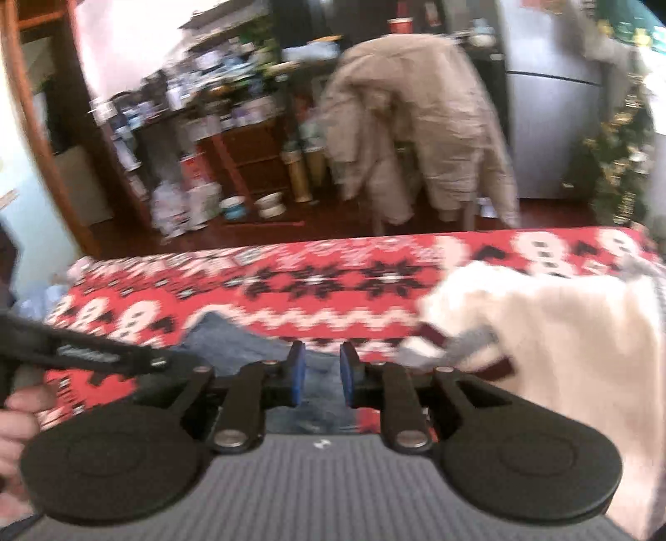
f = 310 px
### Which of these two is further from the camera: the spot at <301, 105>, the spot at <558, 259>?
The spot at <301, 105>, it's more distant.

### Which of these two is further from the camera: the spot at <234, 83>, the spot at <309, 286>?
The spot at <234, 83>, it's more distant.

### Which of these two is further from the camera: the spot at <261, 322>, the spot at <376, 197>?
The spot at <376, 197>, it's more distant.

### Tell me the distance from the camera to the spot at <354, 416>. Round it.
Estimated at 20 cm.

